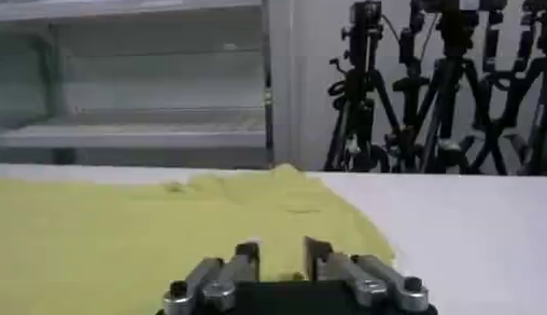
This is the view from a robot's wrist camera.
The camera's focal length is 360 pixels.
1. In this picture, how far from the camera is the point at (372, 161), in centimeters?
That's 102.4 cm.
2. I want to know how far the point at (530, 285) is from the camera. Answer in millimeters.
254 mm or so.
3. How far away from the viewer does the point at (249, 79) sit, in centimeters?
133.8 cm.
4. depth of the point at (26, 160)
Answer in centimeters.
Close to 131.9 cm.
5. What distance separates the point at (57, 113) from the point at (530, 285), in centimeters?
161.5 cm
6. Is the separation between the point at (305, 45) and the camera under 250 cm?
Yes
